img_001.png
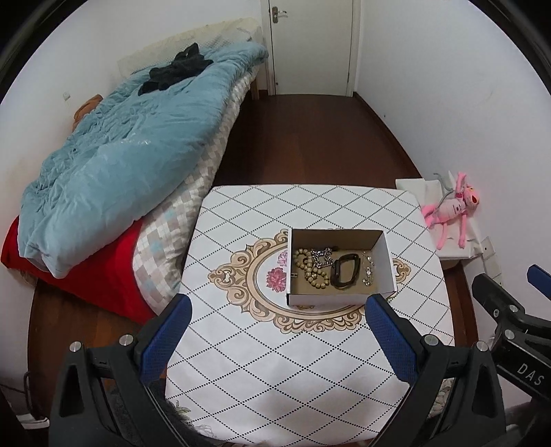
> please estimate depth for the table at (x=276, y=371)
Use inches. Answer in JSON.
{"estimate_in": 11.7}
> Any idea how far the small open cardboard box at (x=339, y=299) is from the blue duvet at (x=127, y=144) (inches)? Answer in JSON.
{"estimate_in": 23.0}
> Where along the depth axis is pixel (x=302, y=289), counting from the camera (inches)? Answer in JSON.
{"estimate_in": 14.7}
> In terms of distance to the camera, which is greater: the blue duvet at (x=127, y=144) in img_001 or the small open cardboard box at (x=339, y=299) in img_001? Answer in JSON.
{"estimate": "blue duvet"}
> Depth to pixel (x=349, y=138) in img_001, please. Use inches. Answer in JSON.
{"estimate_in": 54.7}
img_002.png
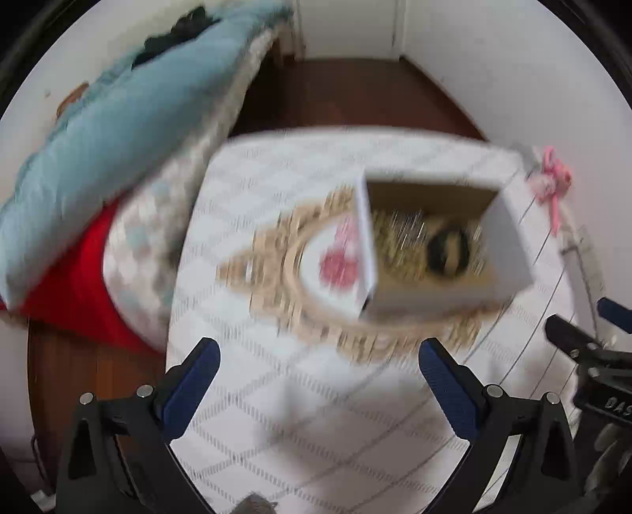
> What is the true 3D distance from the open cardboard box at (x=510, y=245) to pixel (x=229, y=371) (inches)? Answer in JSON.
{"estimate_in": 12.8}
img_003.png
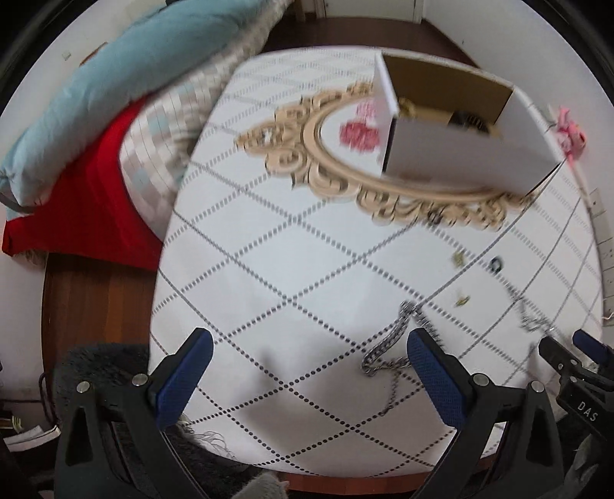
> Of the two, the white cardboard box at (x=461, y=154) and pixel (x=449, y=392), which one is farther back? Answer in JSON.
{"estimate": "white cardboard box at (x=461, y=154)"}
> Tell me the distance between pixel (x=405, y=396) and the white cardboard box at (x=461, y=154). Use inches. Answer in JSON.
{"estimate_in": 7.8}
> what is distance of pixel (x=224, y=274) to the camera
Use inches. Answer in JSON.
{"estimate_in": 7.6}
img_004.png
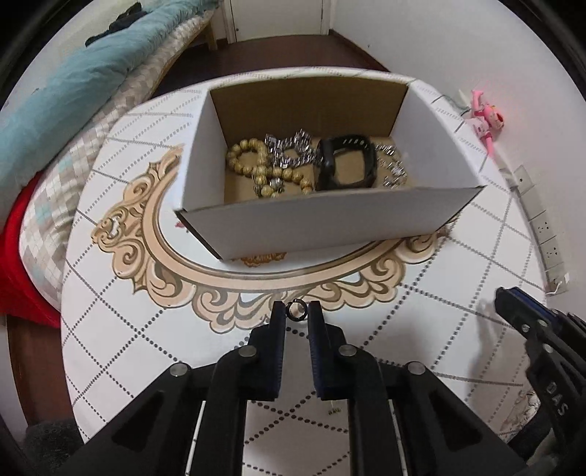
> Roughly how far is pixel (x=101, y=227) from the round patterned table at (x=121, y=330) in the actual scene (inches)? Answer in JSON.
{"estimate_in": 4.4}
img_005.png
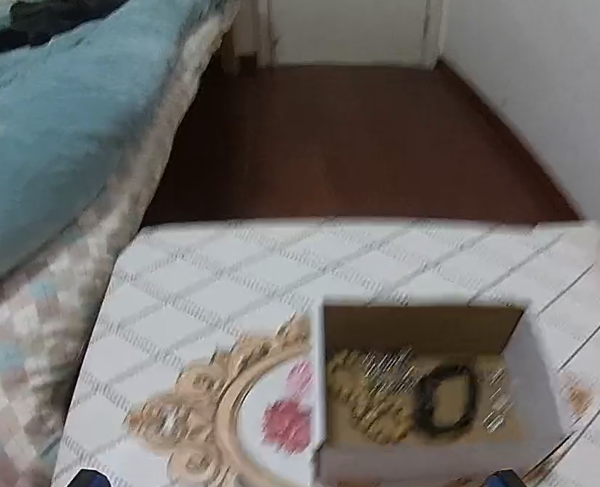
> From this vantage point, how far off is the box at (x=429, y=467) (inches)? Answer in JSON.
{"estimate_in": 10.5}
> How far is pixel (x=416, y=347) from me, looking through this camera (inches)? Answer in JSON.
{"estimate_in": 14.3}
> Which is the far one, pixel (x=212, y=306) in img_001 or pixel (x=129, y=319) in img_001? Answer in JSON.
{"estimate": "pixel (x=129, y=319) in img_001"}
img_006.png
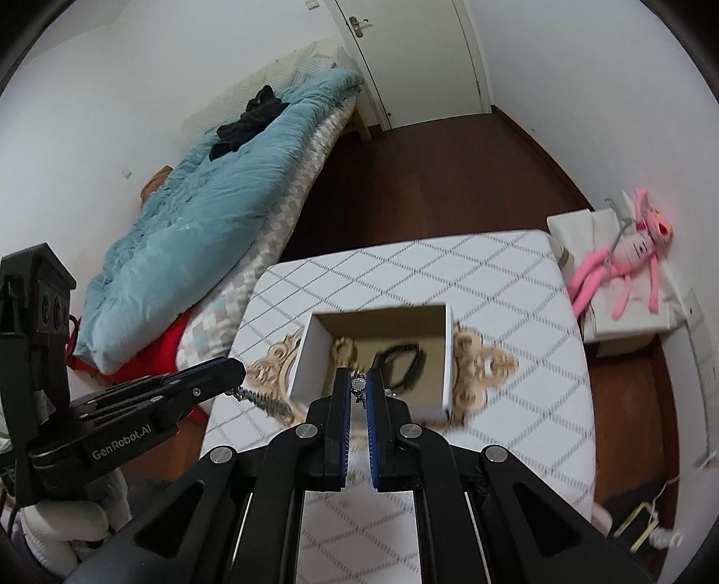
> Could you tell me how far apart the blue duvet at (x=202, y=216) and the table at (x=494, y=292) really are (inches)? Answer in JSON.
{"estimate_in": 24.1}
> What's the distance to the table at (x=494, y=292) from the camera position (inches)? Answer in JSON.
{"estimate_in": 14.0}
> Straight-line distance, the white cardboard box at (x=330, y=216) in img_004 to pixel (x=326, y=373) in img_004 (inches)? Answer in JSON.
{"estimate_in": 3.0}
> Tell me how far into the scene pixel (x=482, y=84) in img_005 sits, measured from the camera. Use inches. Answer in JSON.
{"estimate_in": 69.9}
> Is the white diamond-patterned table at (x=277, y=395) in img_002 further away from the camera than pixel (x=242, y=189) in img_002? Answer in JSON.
{"estimate": false}
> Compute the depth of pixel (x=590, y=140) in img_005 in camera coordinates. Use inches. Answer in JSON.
{"estimate_in": 41.9}
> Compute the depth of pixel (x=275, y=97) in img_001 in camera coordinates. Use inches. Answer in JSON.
{"estimate_in": 73.4}
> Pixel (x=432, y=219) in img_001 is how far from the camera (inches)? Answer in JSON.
{"estimate_in": 28.1}
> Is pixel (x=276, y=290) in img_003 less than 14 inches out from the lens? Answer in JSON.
{"estimate": true}
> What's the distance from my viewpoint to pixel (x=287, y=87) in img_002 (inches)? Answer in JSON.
{"estimate_in": 48.6}
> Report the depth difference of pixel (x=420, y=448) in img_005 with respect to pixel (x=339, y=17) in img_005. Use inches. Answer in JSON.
{"estimate_in": -71.2}
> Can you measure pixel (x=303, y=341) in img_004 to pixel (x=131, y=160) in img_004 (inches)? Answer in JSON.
{"estimate_in": 10.5}
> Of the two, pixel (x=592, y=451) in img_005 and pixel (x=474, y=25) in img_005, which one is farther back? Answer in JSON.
{"estimate": "pixel (x=474, y=25) in img_005"}
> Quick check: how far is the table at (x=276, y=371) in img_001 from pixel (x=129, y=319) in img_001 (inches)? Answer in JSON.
{"estimate_in": 32.9}
